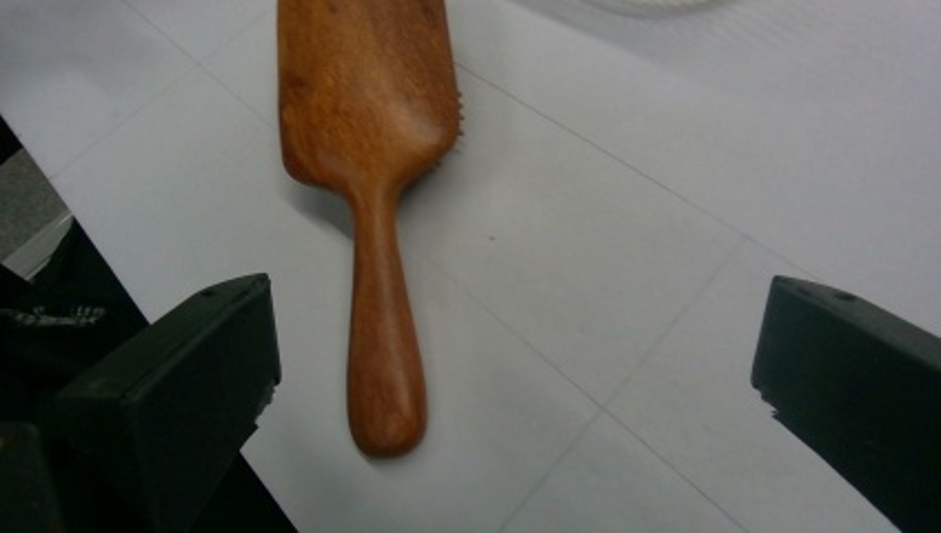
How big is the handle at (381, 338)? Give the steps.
Real span: about 9.9 cm
Opposite edges: (371, 198), (390, 455)
Span in pixels = sqrt((390 - 371)^2 + (455 - 198)^2) = 258 px
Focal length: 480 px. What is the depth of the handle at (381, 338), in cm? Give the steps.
Depth = focal length * real span / span in pixels = 480 * 9.9 / 258 = 18.4 cm
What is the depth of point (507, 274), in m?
0.21
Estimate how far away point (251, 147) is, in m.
0.26
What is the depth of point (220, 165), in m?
0.26
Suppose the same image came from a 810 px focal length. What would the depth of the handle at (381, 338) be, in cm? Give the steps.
Depth = focal length * real span / span in pixels = 810 * 9.9 / 258 = 31.1 cm
